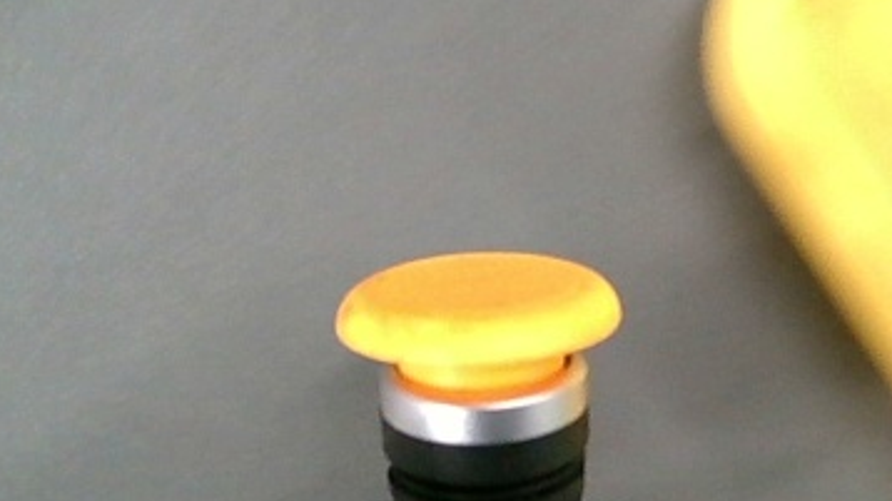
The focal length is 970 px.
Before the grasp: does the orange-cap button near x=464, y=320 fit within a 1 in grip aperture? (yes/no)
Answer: No
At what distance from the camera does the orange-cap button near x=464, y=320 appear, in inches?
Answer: 5.0 in
